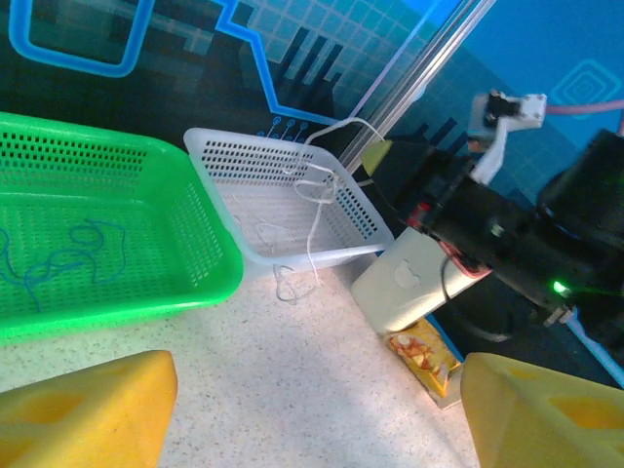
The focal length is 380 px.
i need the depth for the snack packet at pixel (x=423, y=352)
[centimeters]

63.5

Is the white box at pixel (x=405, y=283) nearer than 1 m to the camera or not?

Yes.

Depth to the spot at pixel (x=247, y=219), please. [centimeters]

66.8

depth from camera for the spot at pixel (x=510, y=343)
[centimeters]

72.3

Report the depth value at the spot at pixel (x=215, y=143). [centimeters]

61.8

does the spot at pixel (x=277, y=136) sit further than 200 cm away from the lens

No.

